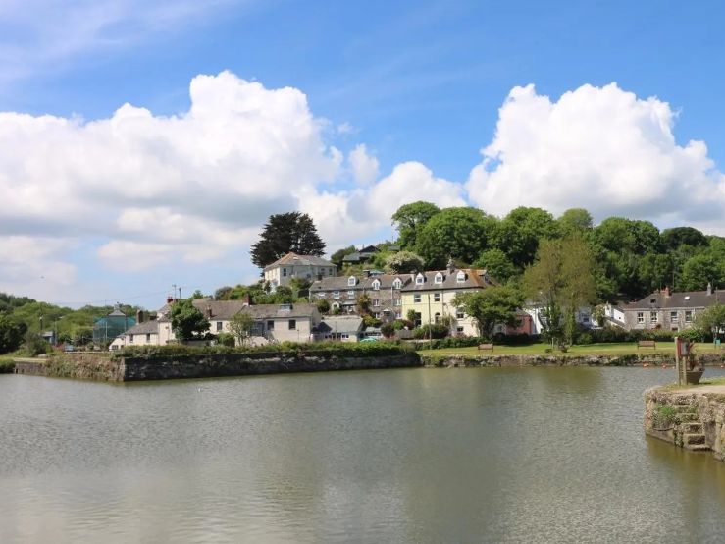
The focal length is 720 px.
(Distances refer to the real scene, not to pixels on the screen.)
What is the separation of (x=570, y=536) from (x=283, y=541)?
20.4 feet

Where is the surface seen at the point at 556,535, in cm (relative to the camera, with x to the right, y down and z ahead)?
(420, 569, 1548)

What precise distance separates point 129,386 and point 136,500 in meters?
40.1

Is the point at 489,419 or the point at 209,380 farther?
the point at 209,380

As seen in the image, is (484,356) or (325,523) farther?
(484,356)

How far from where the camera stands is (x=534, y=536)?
15.5 metres

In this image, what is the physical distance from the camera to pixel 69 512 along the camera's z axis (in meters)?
18.4

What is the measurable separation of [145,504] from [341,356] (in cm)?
5271

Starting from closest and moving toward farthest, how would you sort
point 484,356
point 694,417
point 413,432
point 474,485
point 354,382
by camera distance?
point 474,485, point 694,417, point 413,432, point 354,382, point 484,356

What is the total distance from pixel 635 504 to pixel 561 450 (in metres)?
6.76

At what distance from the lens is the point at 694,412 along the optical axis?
2369cm

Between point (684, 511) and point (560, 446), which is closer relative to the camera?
point (684, 511)

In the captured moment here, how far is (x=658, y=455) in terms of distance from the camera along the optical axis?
2281 centimetres

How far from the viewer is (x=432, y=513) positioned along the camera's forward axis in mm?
17374

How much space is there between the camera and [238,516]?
57.9 feet

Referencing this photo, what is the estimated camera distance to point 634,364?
207ft

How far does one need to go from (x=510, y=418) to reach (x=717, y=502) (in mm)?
14719

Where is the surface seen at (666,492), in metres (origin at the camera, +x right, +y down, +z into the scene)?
(7.91, 5.73, 18.62)

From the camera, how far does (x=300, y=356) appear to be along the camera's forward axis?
69936 millimetres

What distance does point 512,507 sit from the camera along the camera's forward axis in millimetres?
17718

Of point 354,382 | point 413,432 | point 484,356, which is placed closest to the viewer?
point 413,432

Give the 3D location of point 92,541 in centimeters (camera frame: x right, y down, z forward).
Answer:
(-598, 598, 1589)

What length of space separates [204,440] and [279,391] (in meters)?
20.4
